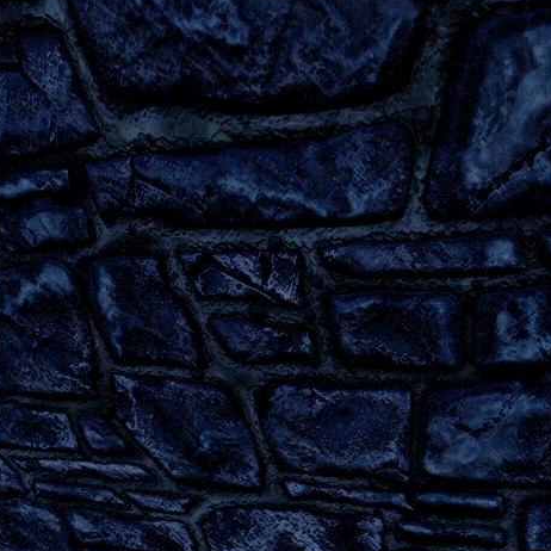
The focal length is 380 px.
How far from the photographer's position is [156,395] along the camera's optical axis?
207 cm

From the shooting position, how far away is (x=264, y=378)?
1819mm

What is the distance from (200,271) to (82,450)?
153 centimetres

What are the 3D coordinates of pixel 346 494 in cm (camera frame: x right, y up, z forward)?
(37, -113, 194)

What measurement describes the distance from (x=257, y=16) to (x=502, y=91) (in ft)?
2.71

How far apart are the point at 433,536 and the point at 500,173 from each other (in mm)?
1803

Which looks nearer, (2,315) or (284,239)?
(284,239)

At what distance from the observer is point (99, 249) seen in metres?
1.83

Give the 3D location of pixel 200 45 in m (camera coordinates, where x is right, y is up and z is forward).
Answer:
(-0.25, 0.79, 1.36)

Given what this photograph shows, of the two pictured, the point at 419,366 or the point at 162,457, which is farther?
the point at 162,457

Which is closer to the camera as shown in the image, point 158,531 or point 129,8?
point 129,8

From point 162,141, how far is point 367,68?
0.81 metres

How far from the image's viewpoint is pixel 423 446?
5.54ft

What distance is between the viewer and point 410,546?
1943mm

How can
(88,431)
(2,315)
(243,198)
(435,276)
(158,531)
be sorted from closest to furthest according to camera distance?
(435,276)
(243,198)
(2,315)
(88,431)
(158,531)

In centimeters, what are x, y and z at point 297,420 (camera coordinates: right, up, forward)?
(12, -71, 185)

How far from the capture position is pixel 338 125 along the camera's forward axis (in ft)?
4.29

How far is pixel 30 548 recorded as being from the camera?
3081 mm

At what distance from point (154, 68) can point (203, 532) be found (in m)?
2.52

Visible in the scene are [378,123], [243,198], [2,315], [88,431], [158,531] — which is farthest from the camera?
[158,531]

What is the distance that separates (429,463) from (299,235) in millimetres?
1226

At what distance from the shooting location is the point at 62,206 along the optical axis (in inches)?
70.8

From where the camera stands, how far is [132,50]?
1.44 meters
